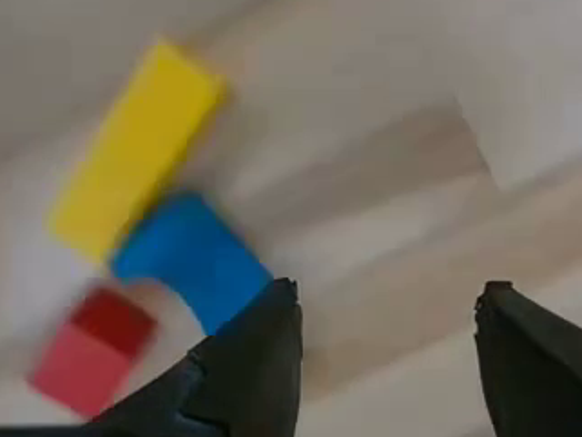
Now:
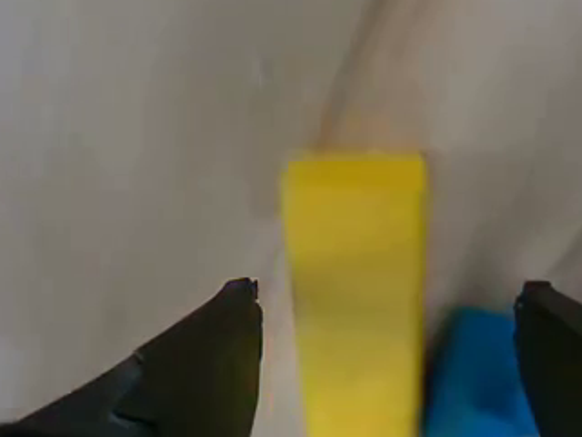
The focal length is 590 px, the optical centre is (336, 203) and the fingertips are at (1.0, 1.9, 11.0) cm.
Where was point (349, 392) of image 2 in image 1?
[95, 193]
